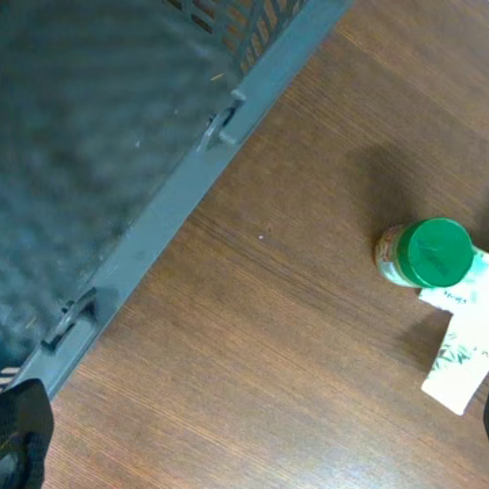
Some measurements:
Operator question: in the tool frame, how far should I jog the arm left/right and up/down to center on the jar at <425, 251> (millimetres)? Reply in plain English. The alignment correction needed for the jar at <425, 251> in gripper coordinates is 141 mm to the right and 112 mm down.
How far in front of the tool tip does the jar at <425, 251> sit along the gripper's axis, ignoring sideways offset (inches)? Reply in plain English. Along the gripper's pointing direction, the jar at <425, 251> lies ahead of the fingertips by 11.5 in.
